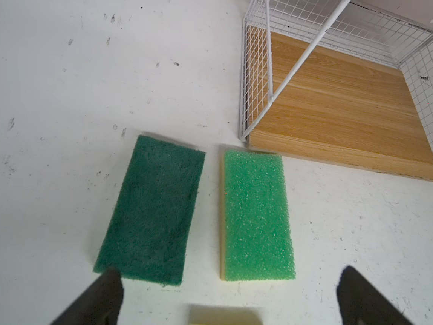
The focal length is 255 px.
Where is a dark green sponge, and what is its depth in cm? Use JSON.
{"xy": [152, 210], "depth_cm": 22.3}
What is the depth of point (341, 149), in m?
0.326
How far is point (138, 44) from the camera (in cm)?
32.1
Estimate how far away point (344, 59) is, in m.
0.413
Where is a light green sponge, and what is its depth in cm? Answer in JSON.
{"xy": [255, 214], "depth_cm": 25.0}
